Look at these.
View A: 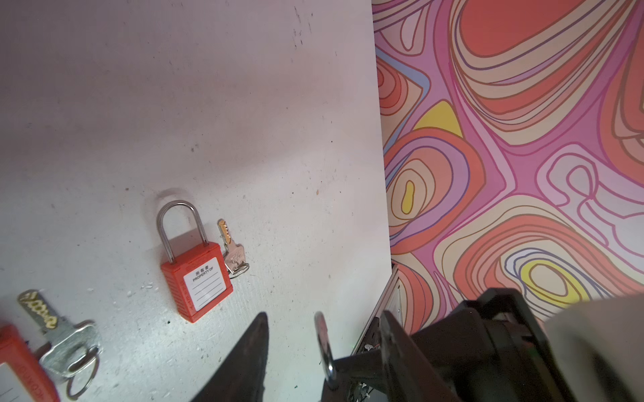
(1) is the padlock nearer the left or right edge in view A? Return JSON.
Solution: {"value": "left"}
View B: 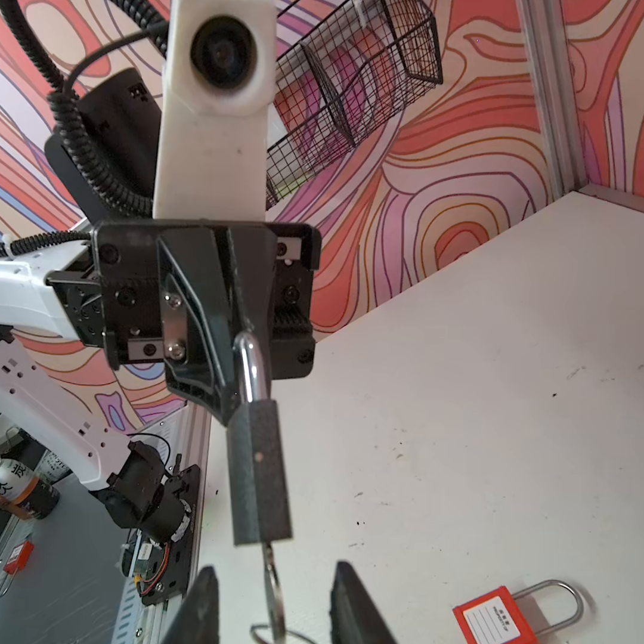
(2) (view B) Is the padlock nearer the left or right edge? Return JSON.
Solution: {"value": "right"}
